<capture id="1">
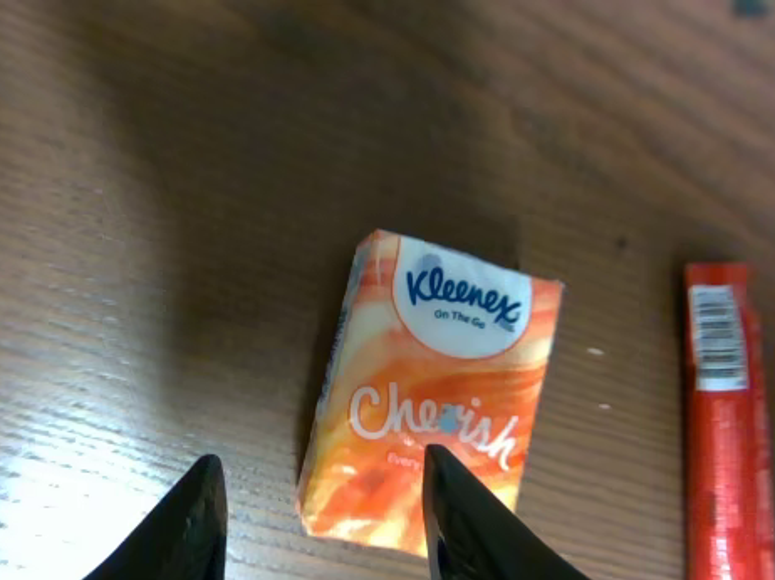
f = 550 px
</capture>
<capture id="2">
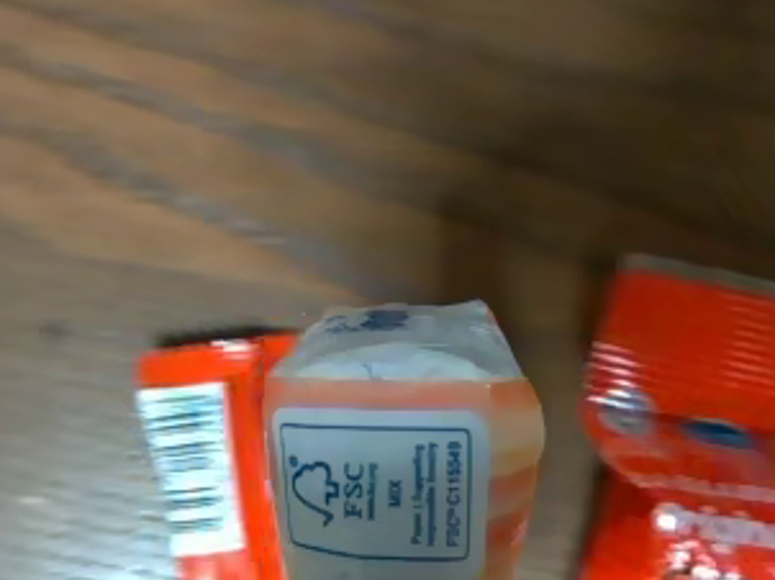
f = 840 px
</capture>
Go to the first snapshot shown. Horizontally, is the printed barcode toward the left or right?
right

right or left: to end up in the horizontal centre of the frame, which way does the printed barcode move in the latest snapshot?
right

